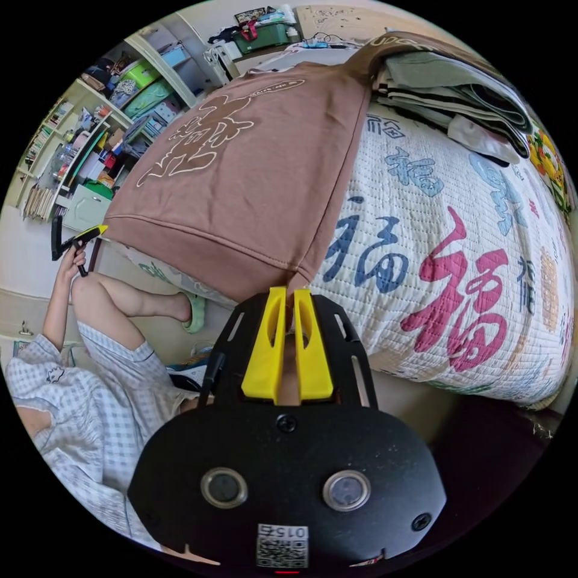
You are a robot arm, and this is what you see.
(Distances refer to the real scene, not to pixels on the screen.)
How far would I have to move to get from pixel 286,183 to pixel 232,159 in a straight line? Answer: 4.3 in.
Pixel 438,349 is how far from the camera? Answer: 6.1 in.
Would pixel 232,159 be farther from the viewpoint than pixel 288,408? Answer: Yes.
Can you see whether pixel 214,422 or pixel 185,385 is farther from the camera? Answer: Pixel 185,385.
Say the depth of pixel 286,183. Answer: 6.9 in.
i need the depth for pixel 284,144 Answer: 7.2 in.
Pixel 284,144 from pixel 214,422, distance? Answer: 11.2 in.
